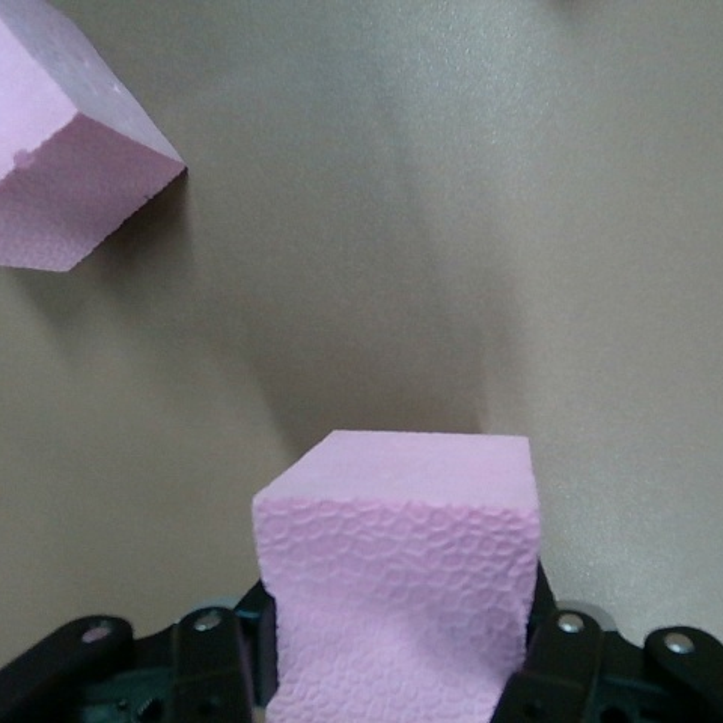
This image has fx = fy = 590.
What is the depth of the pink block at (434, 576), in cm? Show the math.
Real size ≈ 5.6 cm
Endpoints: (262, 576), (533, 576)
Apparent size = 533 - 262 = 271 px
Distance from the camera = focal length * real size / apparent size = 590 * 5.6 / 271 = 12.2 cm
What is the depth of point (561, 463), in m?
0.212
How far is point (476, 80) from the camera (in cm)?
19.8
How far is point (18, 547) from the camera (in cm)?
22.3
